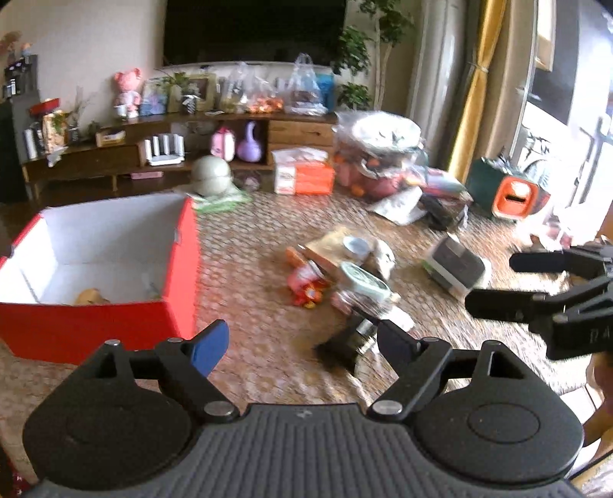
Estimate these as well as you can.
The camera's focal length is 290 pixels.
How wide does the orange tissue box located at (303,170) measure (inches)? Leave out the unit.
5.2
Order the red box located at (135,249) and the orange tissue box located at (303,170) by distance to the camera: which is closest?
red box
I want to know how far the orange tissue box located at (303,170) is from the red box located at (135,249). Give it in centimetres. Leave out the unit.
38.6
